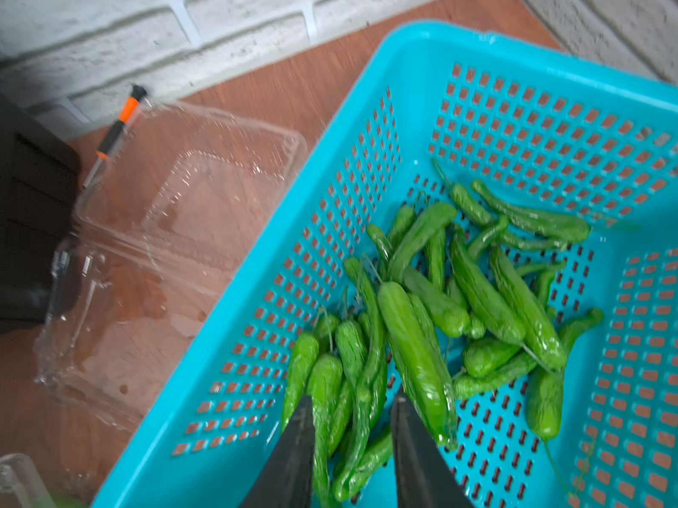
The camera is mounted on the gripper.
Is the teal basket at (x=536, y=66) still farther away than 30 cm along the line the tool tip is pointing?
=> No.
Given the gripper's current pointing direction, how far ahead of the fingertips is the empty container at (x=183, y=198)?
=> 22.3 cm.
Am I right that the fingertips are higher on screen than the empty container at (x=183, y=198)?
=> No.
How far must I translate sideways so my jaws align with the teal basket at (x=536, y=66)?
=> Right by 10.9 cm.
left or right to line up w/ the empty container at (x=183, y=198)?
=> Left.
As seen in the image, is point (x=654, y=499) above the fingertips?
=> No.
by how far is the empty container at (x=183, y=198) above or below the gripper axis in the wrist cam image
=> Up by 0.3 cm.
